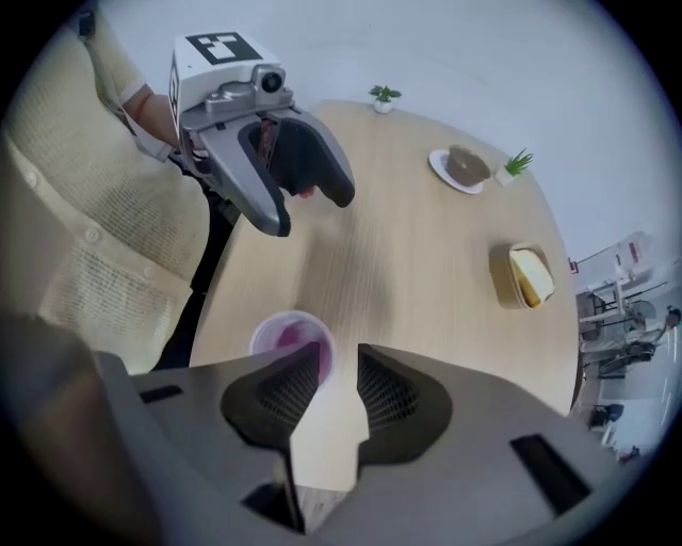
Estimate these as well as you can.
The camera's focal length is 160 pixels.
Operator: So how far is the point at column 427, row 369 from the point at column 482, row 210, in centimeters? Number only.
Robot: 40.3
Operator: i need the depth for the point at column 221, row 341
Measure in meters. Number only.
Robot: 0.191
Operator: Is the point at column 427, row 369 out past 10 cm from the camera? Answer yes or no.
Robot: no
